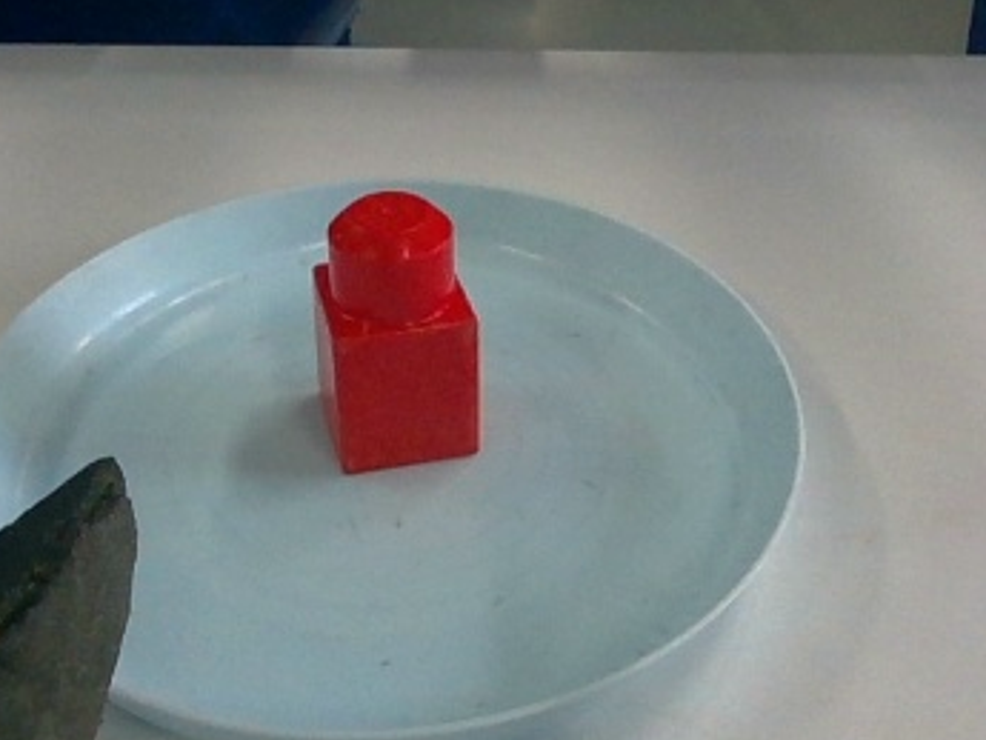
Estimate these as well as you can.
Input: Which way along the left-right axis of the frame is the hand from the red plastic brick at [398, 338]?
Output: right
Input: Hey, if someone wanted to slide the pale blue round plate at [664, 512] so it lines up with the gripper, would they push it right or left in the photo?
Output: left
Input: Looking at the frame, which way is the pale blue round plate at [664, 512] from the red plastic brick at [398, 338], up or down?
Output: down
